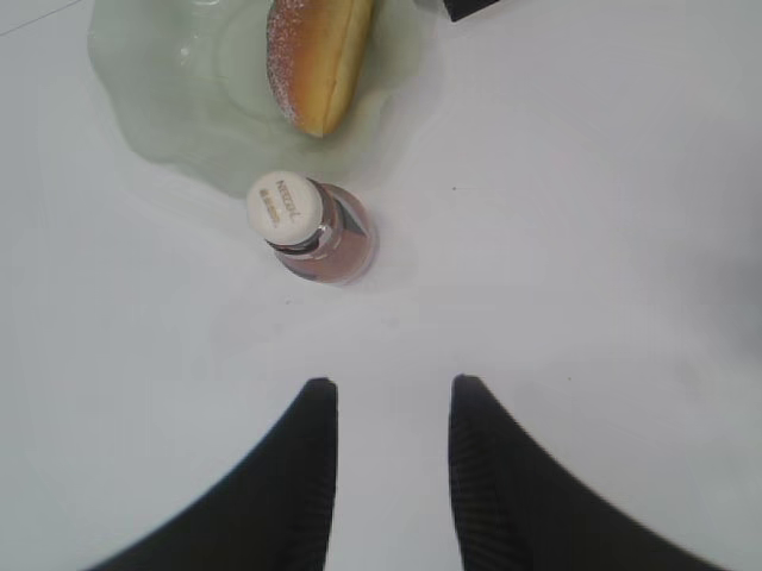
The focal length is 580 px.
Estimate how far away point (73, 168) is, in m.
0.437
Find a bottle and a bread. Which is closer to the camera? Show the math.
Bottle: pixel (318, 231), depth ≈ 26.3 cm
Bread: pixel (316, 36), depth ≈ 36.0 cm
Depths: 26.3 < 36.0
Closer: bottle
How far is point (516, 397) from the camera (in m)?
0.396
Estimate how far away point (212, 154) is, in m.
0.394
